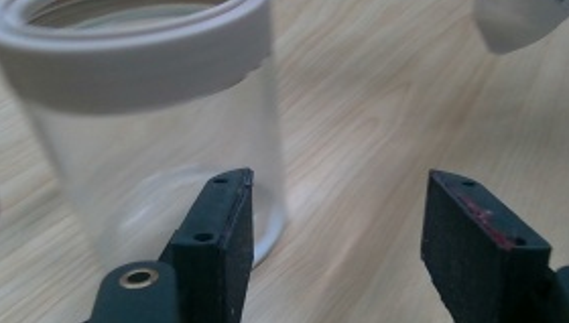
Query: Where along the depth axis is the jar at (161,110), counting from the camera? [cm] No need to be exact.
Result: Depth: 11 cm.
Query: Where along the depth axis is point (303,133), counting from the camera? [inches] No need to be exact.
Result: 9 in, roughly.
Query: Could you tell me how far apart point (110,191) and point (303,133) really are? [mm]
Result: My estimate is 124 mm.
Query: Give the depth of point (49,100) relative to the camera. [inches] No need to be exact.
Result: Approximately 4 in.
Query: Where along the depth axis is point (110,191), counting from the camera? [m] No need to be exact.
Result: Maybe 0.13 m.
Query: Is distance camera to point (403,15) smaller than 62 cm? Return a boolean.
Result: true
